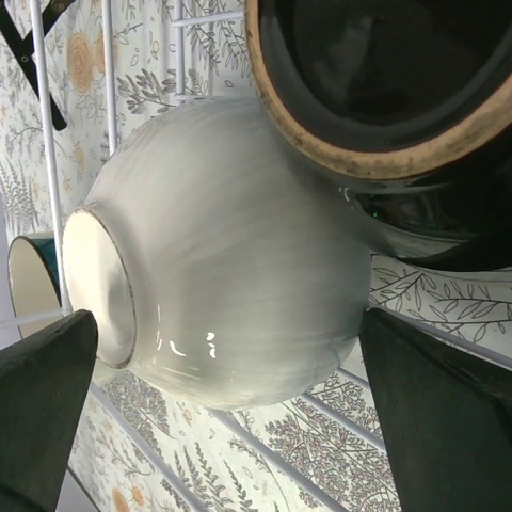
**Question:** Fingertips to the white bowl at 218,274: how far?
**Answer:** ~3.1 cm

